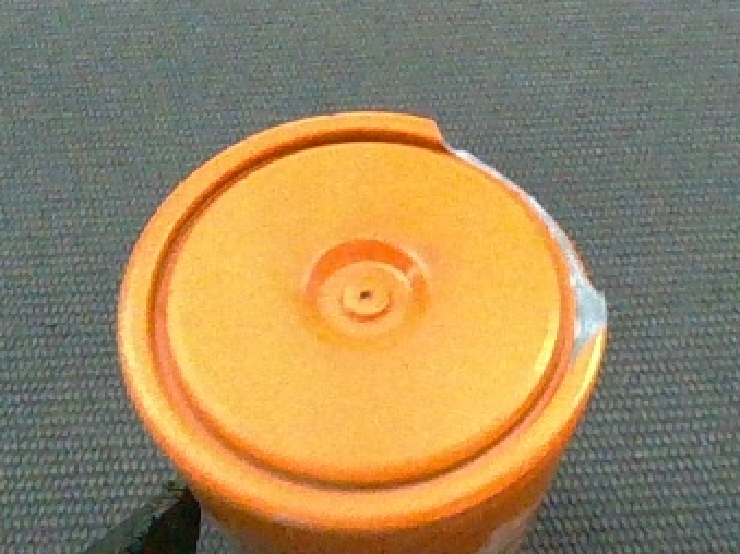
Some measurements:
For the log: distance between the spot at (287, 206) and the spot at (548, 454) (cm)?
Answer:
about 3.4 cm
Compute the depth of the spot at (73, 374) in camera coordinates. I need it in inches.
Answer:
about 6.8 in
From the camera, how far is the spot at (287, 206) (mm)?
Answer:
about 85 mm
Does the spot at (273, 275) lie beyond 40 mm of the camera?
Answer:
yes
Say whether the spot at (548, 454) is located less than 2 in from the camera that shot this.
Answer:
no
